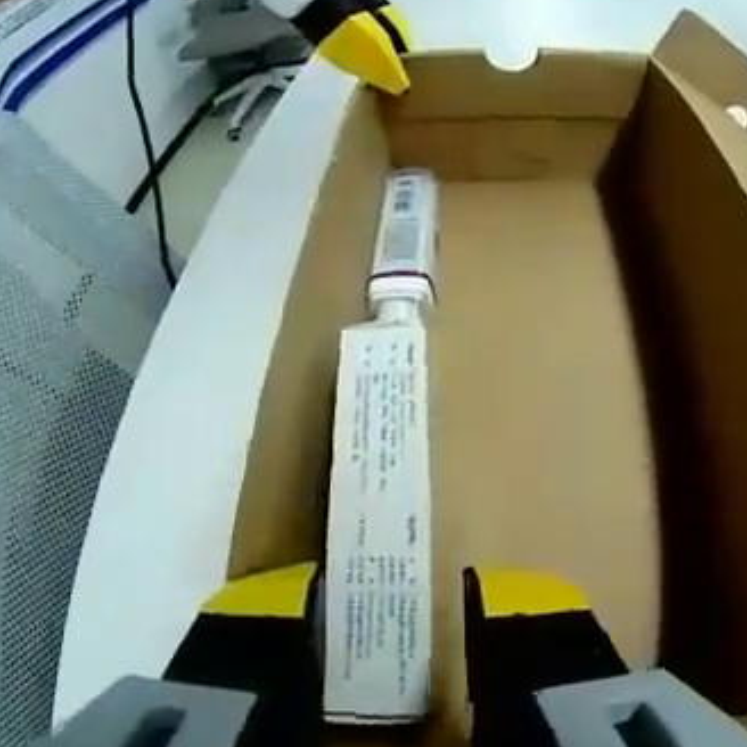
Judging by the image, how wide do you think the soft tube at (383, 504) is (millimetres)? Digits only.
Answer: 26
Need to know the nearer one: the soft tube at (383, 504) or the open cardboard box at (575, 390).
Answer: soft tube
